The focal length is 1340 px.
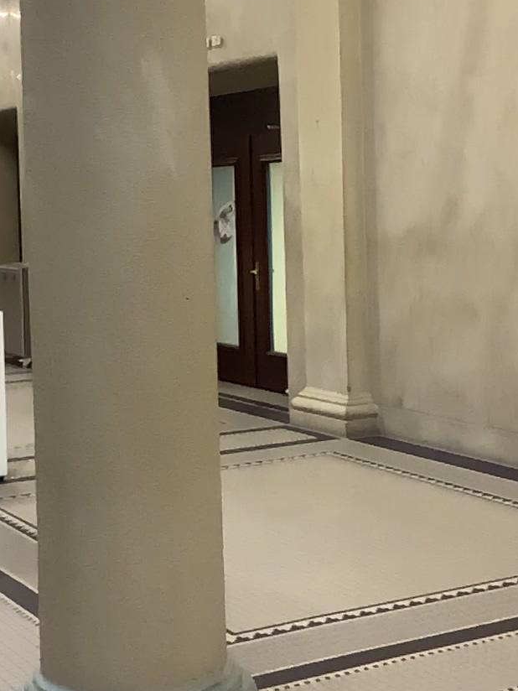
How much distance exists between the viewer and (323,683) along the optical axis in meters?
4.46

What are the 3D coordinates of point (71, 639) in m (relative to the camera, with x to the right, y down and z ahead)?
(-0.52, 0.81, 3.77)

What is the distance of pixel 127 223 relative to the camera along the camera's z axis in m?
3.63

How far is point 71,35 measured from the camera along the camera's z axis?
3.56 metres

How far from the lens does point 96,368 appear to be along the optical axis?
3.66 meters

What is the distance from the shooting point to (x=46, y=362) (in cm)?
368

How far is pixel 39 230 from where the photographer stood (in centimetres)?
363

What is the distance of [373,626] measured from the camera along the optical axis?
16.4ft

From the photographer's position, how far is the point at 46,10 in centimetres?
356

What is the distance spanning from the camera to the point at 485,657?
4695 mm
